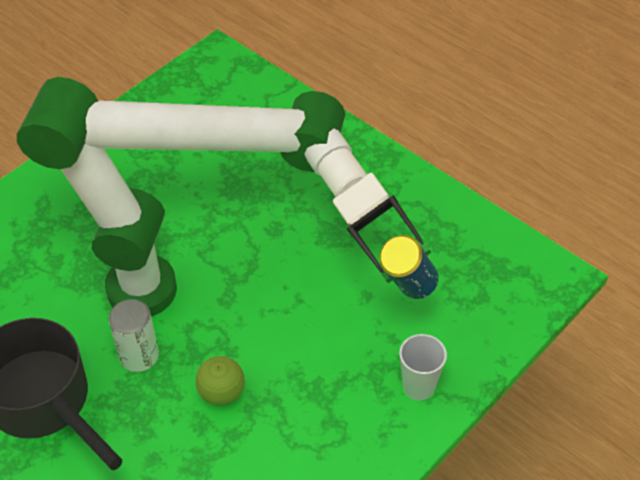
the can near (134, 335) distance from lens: 1.74 m.
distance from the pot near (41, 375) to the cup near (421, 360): 0.62 m.
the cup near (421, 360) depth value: 1.80 m.
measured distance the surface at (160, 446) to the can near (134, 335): 0.18 m.
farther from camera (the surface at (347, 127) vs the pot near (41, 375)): The surface at (347, 127).
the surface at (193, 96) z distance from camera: 2.23 m.
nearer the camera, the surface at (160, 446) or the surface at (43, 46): The surface at (160, 446).
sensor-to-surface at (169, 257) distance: 1.98 m.
